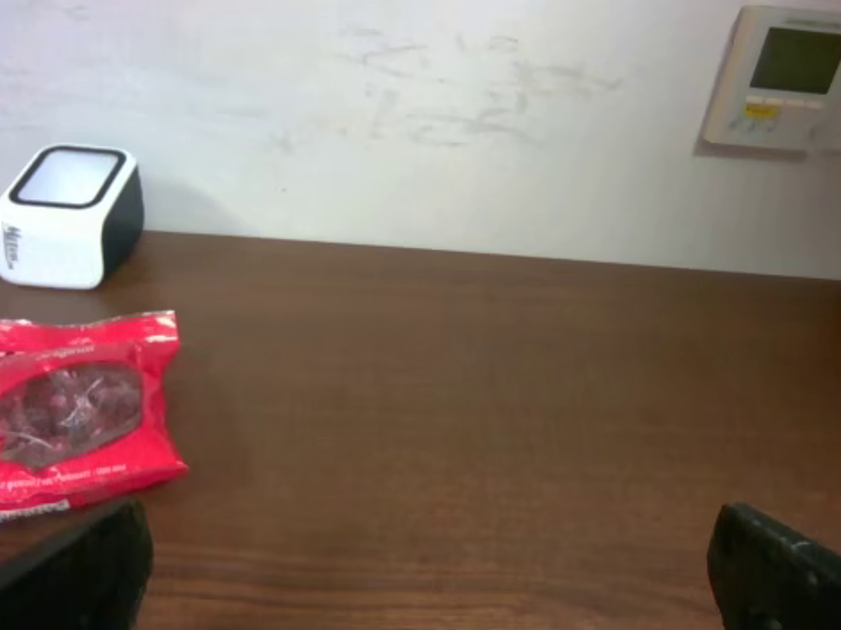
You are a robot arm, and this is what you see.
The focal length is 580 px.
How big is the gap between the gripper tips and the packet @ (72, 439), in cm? 27.3 cm
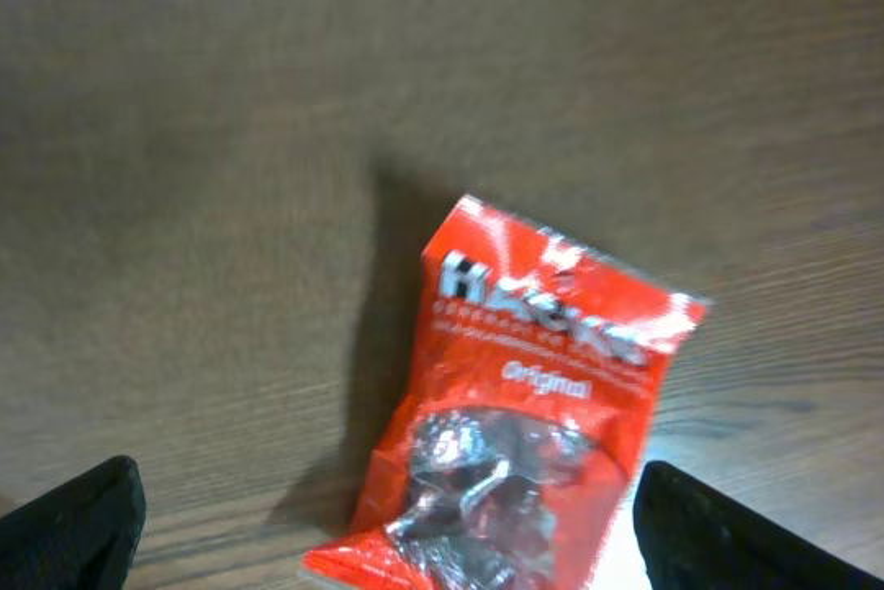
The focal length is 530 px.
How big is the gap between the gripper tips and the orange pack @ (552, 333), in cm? 12.1 cm
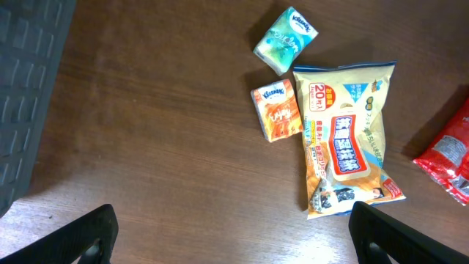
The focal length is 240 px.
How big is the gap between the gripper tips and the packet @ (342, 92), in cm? 28.0 cm
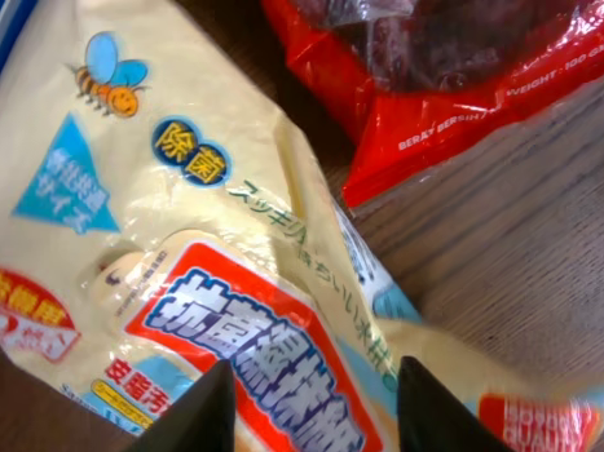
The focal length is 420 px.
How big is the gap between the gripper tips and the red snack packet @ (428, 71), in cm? 9.0 cm
